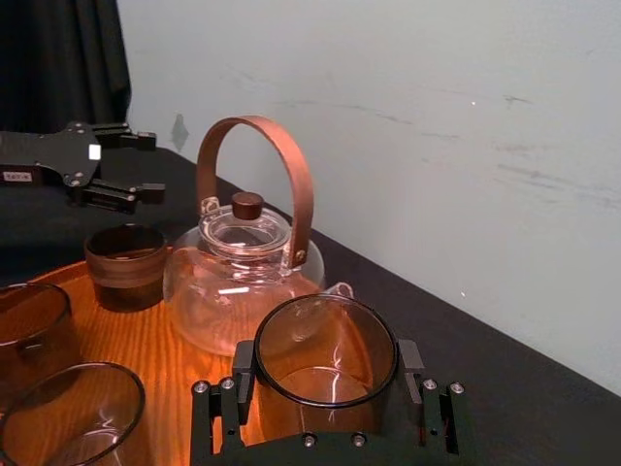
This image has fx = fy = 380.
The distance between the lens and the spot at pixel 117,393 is 23.1 cm.
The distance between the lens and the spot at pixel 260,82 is 58.8 cm.
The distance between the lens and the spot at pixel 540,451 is 27.3 cm.
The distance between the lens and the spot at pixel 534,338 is 38.0 cm.
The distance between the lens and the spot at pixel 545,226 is 35.0 cm.
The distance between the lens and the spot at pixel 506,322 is 39.7 cm.
